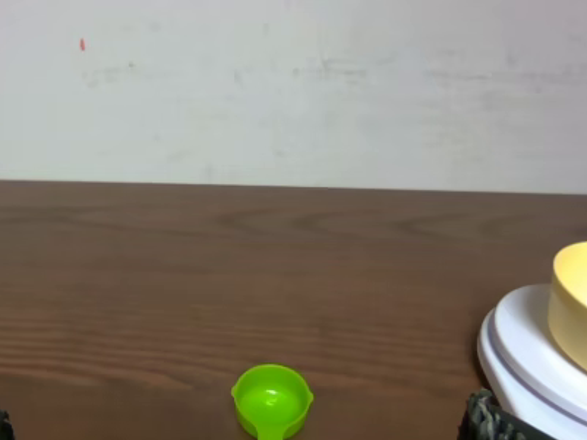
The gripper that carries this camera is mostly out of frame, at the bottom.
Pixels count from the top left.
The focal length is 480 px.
I want to know how far the green scoop near (271, 429) is from the camera. (Unit: m)

0.276 m.

how far is the white scale near (564, 383) away from the gripper tips
(Unit: m)

0.271 m.

Horizontally speaking, is the green scoop near (271, 429) right of the tool tip?

Yes.

